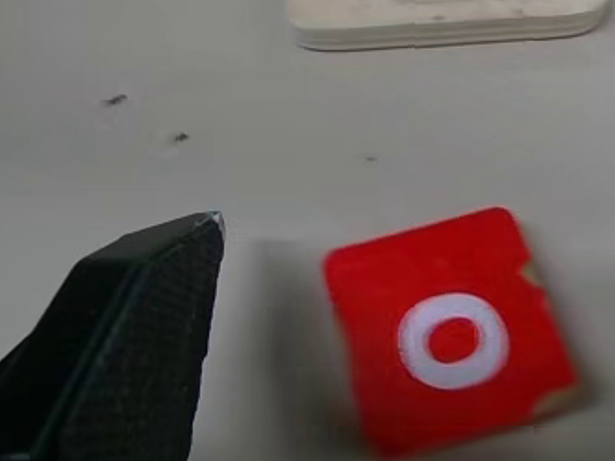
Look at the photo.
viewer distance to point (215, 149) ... 5 inches
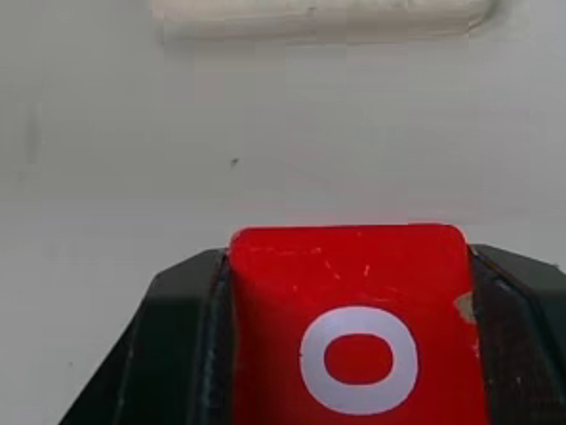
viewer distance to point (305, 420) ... 4 inches
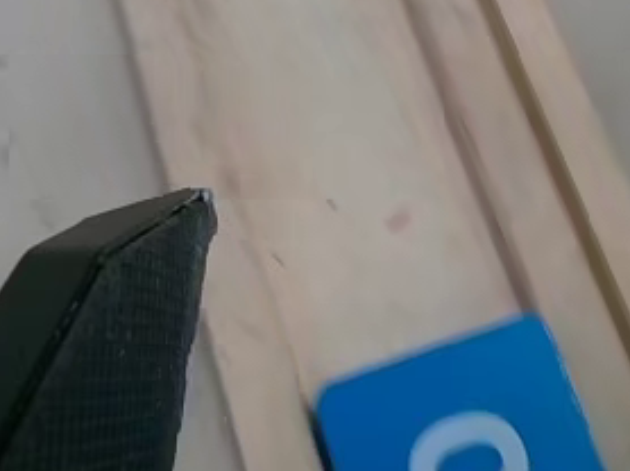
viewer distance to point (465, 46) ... 5 inches
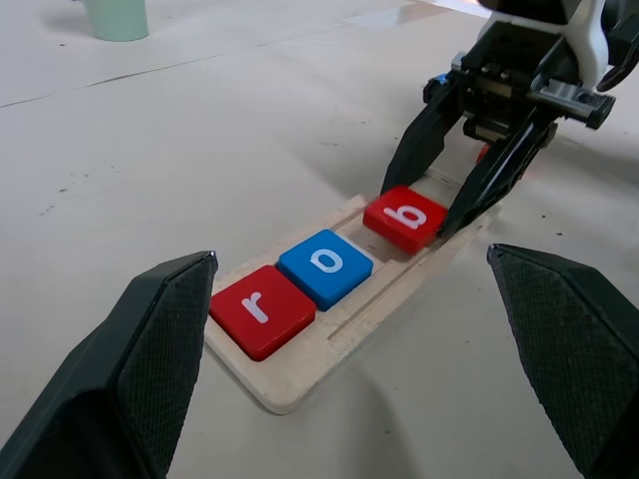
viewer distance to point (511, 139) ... 7 inches
